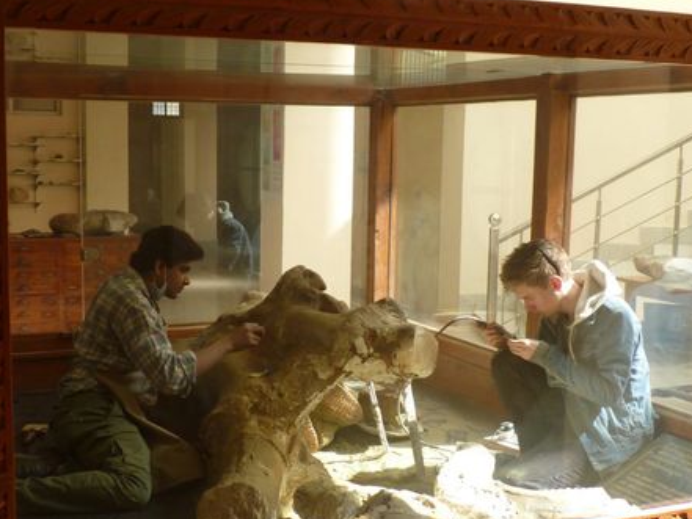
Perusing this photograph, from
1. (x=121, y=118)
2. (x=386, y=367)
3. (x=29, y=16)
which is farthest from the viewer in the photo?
(x=386, y=367)

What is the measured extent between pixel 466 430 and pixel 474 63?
1018mm

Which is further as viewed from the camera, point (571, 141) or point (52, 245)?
point (571, 141)

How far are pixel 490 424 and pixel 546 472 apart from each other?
20 centimetres

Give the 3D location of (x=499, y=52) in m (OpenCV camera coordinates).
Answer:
(0.36, -0.49, 2.49)

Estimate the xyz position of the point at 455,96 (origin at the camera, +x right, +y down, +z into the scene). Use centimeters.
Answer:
(29, -44, 281)

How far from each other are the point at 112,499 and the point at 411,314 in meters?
1.04

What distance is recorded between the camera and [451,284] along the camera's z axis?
306 cm

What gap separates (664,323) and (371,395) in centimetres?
85

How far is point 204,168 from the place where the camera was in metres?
2.66

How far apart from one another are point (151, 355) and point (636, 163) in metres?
1.44

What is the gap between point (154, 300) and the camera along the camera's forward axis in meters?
2.51

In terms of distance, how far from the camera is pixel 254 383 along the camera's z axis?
2804mm

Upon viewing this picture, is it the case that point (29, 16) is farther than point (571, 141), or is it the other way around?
point (571, 141)

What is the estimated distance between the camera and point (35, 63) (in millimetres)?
2091

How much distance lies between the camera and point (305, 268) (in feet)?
9.26

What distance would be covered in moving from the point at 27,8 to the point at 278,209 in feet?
3.29

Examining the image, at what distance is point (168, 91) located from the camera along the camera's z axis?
8.26 feet

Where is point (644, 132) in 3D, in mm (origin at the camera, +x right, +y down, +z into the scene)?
(821, -349, 2892)

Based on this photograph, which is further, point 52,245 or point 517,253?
point 517,253

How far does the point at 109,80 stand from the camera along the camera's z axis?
2338 millimetres

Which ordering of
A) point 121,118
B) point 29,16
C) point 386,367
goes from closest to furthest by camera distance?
point 29,16 < point 121,118 < point 386,367

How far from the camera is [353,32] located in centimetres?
231
